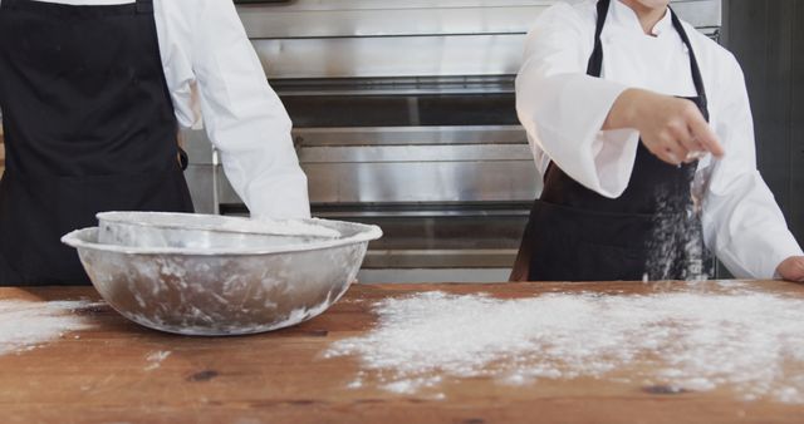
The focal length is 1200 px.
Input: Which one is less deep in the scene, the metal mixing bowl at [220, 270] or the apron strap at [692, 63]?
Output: The metal mixing bowl is in front.
